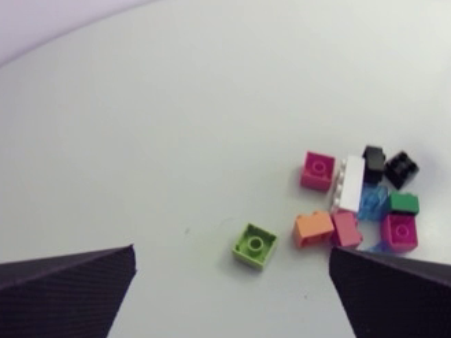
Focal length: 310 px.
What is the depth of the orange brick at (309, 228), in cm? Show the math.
Physical size ≈ 3.5 cm
Edge pixels: (294, 232), (332, 223)
Size in the image = √((332 - 294)² + (232 - 223)²) = 39 px
Distance from the camera = focal length · physical size / size in the image = 310 · 3.5 / 39 = 27.8 cm
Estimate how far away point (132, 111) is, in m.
0.41
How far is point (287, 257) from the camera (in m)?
0.28
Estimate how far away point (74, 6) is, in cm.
55.1
